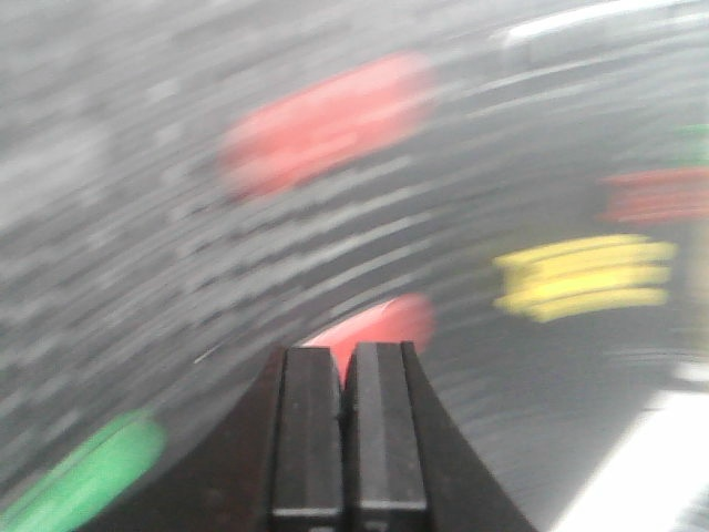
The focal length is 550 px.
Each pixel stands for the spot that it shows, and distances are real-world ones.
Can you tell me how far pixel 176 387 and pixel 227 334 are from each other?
0.090 ft

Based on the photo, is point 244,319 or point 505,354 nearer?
point 244,319

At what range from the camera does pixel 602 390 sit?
43.6 centimetres

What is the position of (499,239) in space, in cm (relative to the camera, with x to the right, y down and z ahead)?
(8.7, -0.1, 30.1)

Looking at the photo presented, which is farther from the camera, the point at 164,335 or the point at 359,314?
the point at 359,314

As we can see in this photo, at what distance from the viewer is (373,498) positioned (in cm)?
7.0

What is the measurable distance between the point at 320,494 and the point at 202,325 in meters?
0.15

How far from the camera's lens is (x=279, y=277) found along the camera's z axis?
0.23m

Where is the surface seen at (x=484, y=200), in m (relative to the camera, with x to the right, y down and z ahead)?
(0.076, -0.022, 0.286)

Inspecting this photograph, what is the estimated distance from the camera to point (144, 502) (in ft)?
0.21

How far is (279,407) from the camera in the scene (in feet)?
0.29

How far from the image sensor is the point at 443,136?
256mm

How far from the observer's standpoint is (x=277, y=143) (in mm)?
197

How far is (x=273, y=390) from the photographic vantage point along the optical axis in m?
0.09

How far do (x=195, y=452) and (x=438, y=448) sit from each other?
34 mm

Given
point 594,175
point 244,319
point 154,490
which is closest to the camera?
point 154,490

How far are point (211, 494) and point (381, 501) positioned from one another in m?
0.02

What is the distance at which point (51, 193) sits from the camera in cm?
15.6

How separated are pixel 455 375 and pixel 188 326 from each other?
0.18m

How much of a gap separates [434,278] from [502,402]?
124 millimetres

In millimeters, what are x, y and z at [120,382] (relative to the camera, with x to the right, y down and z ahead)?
(-78, 50, 194)

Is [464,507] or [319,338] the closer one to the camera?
[464,507]

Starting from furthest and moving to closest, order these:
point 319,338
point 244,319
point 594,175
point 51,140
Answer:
1. point 594,175
2. point 319,338
3. point 244,319
4. point 51,140
